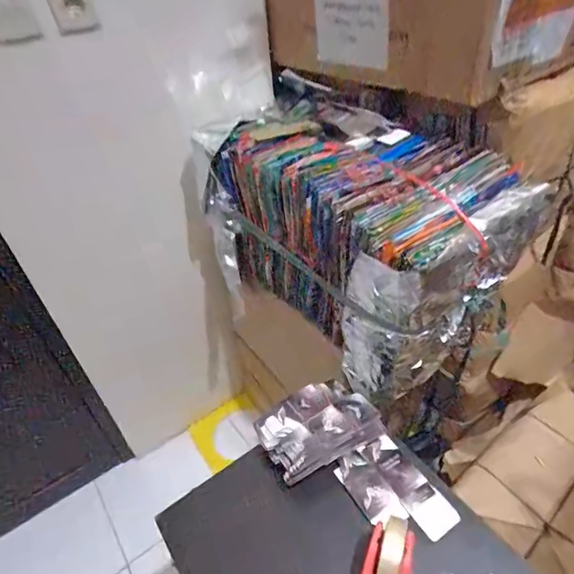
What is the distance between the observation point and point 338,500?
68.3 cm

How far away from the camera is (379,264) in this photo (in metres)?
0.642

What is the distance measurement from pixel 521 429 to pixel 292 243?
2.636 ft

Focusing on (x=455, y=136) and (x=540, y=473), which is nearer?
(x=455, y=136)

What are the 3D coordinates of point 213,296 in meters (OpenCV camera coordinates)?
(-0.208, 0.026, 1.197)

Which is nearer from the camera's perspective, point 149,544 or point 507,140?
point 507,140

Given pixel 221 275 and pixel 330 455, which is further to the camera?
pixel 221 275

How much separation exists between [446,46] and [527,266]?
0.554m

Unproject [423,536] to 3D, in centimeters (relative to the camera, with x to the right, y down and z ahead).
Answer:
(20.1, 36.9, 62.5)

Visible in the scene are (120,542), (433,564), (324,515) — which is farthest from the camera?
(120,542)

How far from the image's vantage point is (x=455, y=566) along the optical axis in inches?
23.06

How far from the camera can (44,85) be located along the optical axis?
0.875ft

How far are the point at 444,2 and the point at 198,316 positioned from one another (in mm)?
929

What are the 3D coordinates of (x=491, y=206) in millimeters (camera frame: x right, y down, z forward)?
(350, -137, 721)

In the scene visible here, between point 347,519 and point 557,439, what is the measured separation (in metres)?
0.723

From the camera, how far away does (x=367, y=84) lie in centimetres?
86.6

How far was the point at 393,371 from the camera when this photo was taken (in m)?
0.817

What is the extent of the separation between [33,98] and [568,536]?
1.237m

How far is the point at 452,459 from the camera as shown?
3.842 feet

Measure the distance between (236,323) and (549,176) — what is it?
33.23 inches

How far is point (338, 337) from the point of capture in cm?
89.2

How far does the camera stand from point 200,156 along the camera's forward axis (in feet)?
3.357

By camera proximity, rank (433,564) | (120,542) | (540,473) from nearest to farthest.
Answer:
(433,564), (540,473), (120,542)
